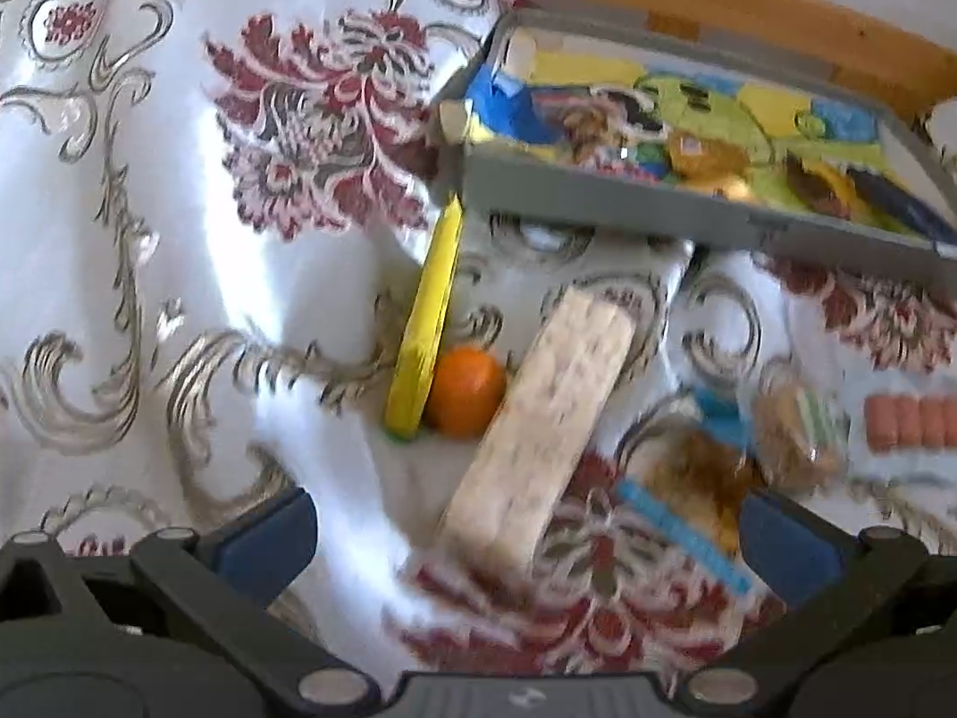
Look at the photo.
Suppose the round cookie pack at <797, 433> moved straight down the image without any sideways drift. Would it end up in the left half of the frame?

No.

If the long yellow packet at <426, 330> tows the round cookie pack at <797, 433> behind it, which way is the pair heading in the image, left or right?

Left.

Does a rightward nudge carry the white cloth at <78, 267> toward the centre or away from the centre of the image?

Toward the centre.

